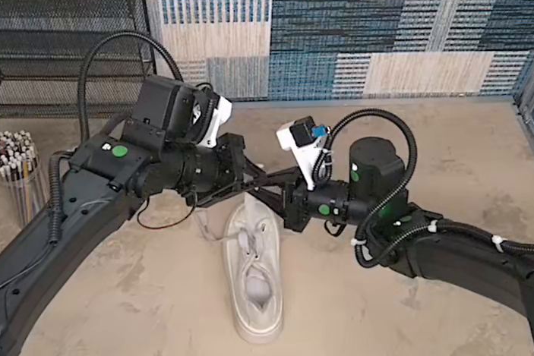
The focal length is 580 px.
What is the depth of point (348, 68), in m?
1.212
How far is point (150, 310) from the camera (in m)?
0.938
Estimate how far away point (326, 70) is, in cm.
121.4
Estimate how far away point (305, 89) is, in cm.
124.5
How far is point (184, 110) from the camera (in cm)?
63.6
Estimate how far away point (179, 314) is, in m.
0.934
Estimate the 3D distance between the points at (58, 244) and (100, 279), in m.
0.499
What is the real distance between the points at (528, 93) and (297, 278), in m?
0.678
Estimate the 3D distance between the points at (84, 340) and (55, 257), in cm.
46.1
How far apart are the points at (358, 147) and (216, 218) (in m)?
0.382
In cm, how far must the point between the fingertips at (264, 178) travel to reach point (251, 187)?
4.7
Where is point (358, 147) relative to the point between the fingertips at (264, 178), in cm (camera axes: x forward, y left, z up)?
-5.4, -11.6, 4.0
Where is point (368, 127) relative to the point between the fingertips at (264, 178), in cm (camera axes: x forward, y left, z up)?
-4.3, -13.0, 6.6
